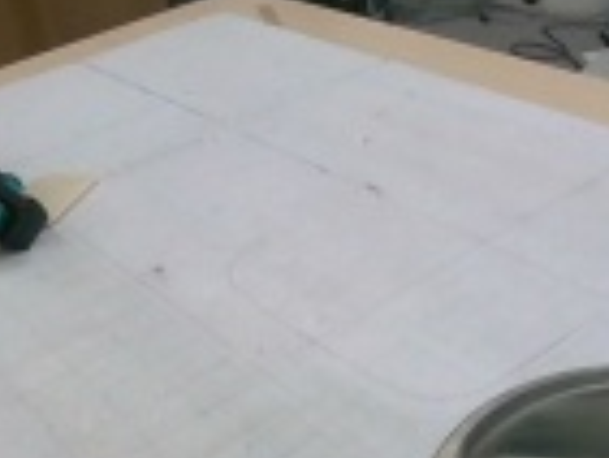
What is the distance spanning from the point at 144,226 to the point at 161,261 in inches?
1.56

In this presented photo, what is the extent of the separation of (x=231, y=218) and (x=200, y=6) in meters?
0.39

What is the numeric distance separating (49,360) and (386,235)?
0.534 feet

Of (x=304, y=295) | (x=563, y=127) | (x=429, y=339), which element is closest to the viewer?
(x=429, y=339)

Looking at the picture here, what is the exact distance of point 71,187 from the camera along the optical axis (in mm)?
521

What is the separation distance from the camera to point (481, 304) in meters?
0.38

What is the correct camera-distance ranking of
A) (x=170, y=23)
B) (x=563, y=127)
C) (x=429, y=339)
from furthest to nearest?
(x=170, y=23), (x=563, y=127), (x=429, y=339)

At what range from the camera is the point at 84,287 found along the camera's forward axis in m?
0.42

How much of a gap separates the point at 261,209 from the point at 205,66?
0.738 ft

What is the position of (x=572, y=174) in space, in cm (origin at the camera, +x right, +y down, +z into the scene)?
(12.9, -2.5, 47.3)

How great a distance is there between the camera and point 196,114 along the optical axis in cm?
59.4

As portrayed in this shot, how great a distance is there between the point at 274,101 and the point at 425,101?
95 millimetres

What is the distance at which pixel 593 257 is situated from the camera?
407mm

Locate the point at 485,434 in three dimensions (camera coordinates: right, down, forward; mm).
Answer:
(59, 68, 313)

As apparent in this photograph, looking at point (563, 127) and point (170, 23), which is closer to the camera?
point (563, 127)

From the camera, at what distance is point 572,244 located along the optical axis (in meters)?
0.42

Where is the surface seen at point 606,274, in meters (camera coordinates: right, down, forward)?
(0.122, 0.019, 0.393)

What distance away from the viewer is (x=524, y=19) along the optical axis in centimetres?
281.0

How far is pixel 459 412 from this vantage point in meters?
0.33

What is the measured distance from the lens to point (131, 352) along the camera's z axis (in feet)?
1.24

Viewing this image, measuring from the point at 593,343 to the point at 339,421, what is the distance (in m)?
0.10
